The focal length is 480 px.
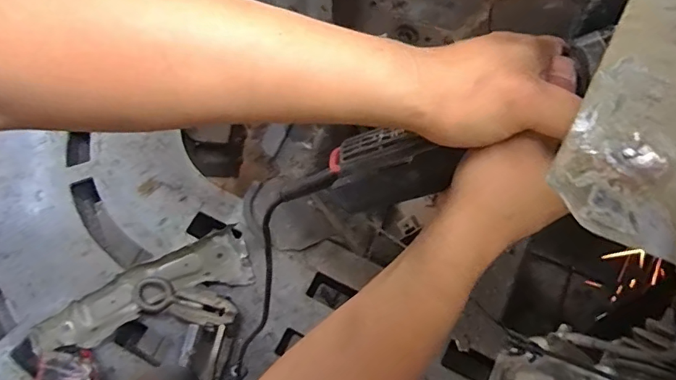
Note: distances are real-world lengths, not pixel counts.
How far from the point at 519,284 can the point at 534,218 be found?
1.393 m

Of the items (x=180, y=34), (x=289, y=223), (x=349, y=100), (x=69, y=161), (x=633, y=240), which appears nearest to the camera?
(x=633, y=240)

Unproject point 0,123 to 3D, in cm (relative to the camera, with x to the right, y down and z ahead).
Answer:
(-17.9, -3.6, 25.8)

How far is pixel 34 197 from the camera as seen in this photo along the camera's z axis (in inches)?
42.51

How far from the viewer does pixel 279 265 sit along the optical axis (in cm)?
99.2

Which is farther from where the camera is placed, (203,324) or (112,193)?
(112,193)

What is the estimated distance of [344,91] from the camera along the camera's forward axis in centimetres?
27.0

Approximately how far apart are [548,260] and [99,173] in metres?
1.306

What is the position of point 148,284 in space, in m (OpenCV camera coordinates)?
(-0.376, 0.188, 0.963)

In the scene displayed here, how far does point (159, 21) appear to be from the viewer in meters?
0.236

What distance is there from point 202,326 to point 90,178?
0.454m

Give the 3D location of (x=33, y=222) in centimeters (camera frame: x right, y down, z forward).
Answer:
(-66.4, 7.1, 106.0)

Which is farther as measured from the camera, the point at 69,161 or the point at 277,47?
the point at 69,161

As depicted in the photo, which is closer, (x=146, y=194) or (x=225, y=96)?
(x=225, y=96)

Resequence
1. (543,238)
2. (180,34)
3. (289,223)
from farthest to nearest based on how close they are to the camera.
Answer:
(543,238)
(289,223)
(180,34)

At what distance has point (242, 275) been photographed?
99.4cm

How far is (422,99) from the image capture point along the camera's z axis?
27.5cm

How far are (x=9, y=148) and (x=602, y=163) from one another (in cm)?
133.3

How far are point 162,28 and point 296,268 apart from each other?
2.620ft

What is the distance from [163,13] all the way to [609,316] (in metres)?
0.654

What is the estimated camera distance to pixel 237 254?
1.000 metres

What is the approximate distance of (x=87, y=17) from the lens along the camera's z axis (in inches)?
8.89

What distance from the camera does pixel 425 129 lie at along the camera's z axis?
286mm
